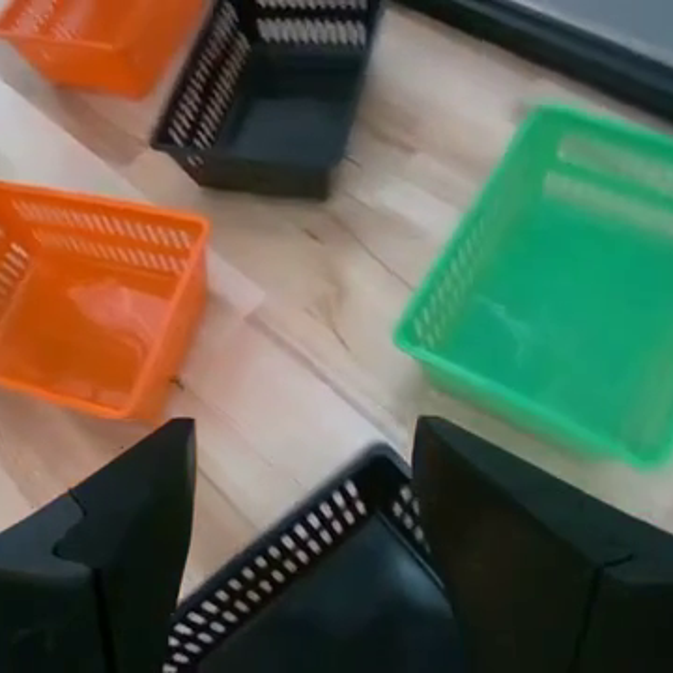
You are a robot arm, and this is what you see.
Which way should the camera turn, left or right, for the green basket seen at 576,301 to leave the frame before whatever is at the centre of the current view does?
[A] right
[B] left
[B]

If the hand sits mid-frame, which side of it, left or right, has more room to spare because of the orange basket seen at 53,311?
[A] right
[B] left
[A]

